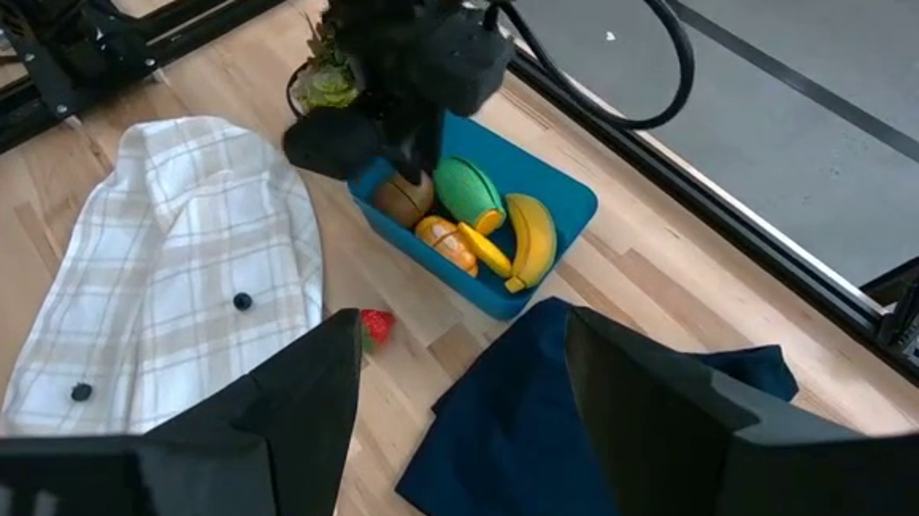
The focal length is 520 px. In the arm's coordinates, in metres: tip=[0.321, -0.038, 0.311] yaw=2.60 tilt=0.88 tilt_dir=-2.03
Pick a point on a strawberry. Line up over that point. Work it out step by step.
Strawberry: at (376, 319)
Going straight down, the gripper lands at: (473, 477)
Gap right in the picture ≈ -0.075 m
Gap up in the picture ≈ 0.116 m
Picture right, in the arm's axes = (cos(yaw), sin(yaw)) = (cos(2.60), sin(2.60)) = (-0.857, 0.516)
Picture up, in the arm's axes = (-sin(yaw), cos(yaw)) = (-0.516, -0.857)
Move = gap right * picture right + gap up * picture up = -0.075 * (-0.857, 0.516) + 0.116 * (-0.516, -0.857) = (0.004, -0.138) m
Target = tip + move = (0.321, -0.038) + (0.004, -0.138) = (0.325, -0.176) m
Length of the move = sqrt(0.004^2 + (-0.138)^2) = 0.138 m
Lined up to begin with (within 0.02 m)? 0.138 >= 0.02, so no
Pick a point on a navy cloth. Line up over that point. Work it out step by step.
Navy cloth: at (500, 470)
Going straight down, the gripper lands at: (473, 477)
Gap right in the picture ≈ 0.020 m
Gap up in the picture ≈ 0.004 m
Picture right, in the arm's axes = (cos(yaw), sin(yaw)) = (cos(2.60), sin(2.60)) = (-0.857, 0.516)
Picture up, in the arm's axes = (-sin(yaw), cos(yaw)) = (-0.516, -0.857)
Move = gap right * picture right + gap up * picture up = 0.020 * (-0.857, 0.516) + 0.004 * (-0.516, -0.857) = (-0.019, 0.007) m
Target = tip + move = (0.321, -0.038) + (-0.019, 0.007) = (0.302, -0.031) m
Length of the move = sqrt((-0.019)^2 + 0.007^2) = 0.02025 m
Lined up to begin with (within 0.02 m)? 0.02025 >= 0.02, so no
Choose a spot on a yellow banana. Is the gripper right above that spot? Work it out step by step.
Yellow banana: at (529, 213)
Going straight down, the gripper lands at: (473, 477)
Gap right in the picture ≈ 0.058 m
Gap up in the picture ≈ 0.212 m
Picture right, in the arm's axes = (cos(yaw), sin(yaw)) = (cos(2.60), sin(2.60)) = (-0.857, 0.516)
Picture up, in the arm's axes = (-sin(yaw), cos(yaw)) = (-0.516, -0.857)
Move = gap right * picture right + gap up * picture up = 0.058 * (-0.857, 0.516) + 0.212 * (-0.516, -0.857) = (-0.159, -0.152) m
Target = tip + move = (0.321, -0.038) + (-0.159, -0.152) = (0.162, -0.190) m
Length of the move = sqrt((-0.159)^2 + (-0.152)^2) = 0.220 m
Lined up (within 0.02 m)? 0.220 >= 0.02, so no
